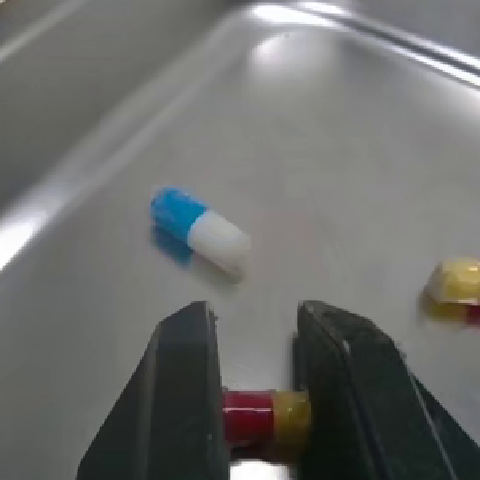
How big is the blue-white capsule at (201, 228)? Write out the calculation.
Physical size ≈ 2.1 cm
Edges: (153, 196), (246, 258)
Size in pixels = √((246 - 153)² + (258 - 196)²) = 112 px
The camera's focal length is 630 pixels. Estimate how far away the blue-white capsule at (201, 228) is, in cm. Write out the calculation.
Depth = focal length · physical size / size in pixels = 630 · 2.1 / 112 = 11.8 cm
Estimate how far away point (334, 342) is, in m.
0.082
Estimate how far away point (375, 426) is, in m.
0.066
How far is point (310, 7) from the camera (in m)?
0.161
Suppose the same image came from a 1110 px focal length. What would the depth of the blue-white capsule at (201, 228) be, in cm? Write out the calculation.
Depth = focal length · physical size / size in pixels = 1110 · 2.1 / 112 = 20.8 cm
